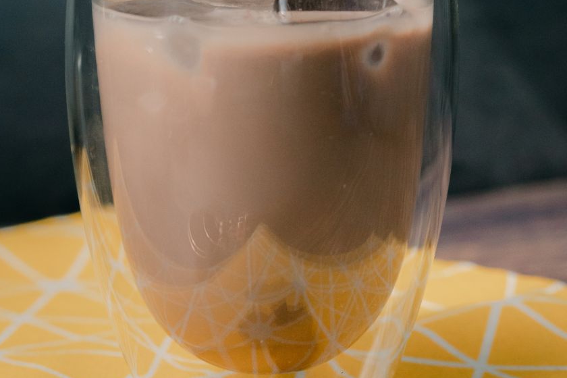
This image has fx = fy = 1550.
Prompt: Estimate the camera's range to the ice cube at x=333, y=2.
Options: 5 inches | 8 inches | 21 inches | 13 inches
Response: 13 inches

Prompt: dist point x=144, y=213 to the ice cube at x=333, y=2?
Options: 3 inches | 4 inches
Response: 3 inches

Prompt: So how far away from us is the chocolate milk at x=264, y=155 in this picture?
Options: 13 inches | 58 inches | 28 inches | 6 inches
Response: 13 inches

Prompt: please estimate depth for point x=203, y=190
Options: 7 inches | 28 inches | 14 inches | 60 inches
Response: 14 inches

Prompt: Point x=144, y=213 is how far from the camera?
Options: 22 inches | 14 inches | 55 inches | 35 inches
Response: 14 inches

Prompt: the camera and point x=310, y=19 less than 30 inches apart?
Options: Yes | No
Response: Yes

